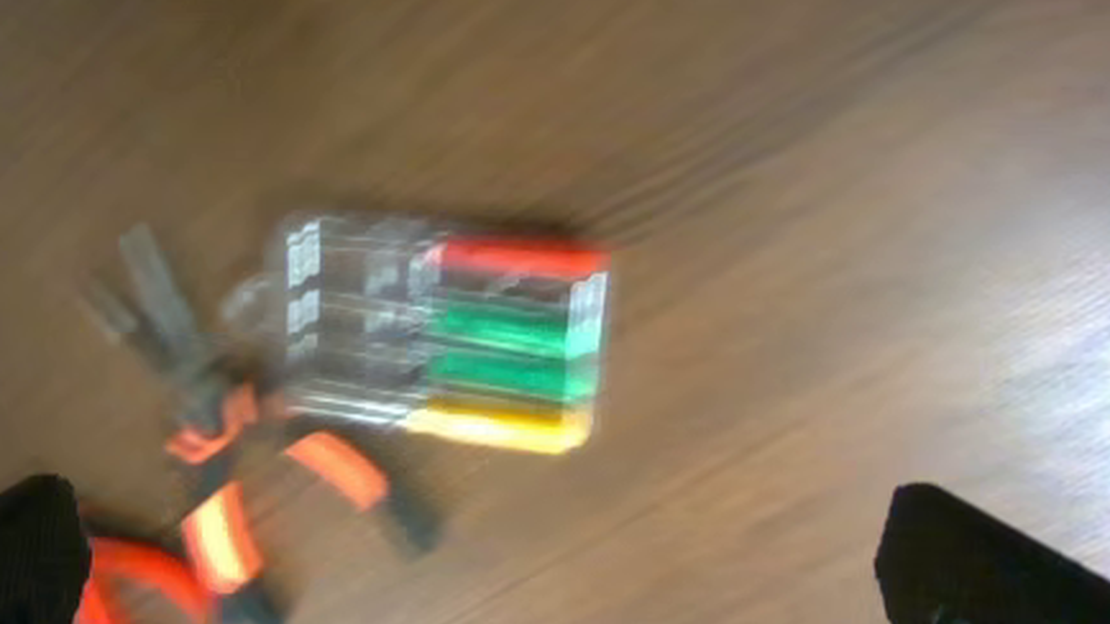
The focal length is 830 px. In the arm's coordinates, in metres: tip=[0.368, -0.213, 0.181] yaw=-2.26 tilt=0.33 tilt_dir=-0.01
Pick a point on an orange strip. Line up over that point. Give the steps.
Orange strip: at (320, 451)
Spot straight below the gripper: (602, 224)
Gap right in the picture ~ -0.102 m
Gap up in the picture ~ -0.092 m
Picture right, in the arm's axes = (cos(yaw), sin(yaw)) = (cos(-2.26), sin(-2.26)) = (-0.636, -0.772)
Picture up, in the arm's axes = (-sin(yaw), cos(yaw)) = (0.772, -0.636)
Move = gap right * picture right + gap up * picture up = -0.102 * (-0.636, -0.772) + (-0.092) * (0.772, -0.636) = (-0.006, 0.137) m
Goal = tip + move = (0.368, -0.213) + (-0.006, 0.137) = (0.362, -0.076) m
Length of the move = sqrt((-0.006)**2 + 0.137**2) = 0.137 m
Already lined up (within 0.02 m)? 0.137 >= 0.02, so no
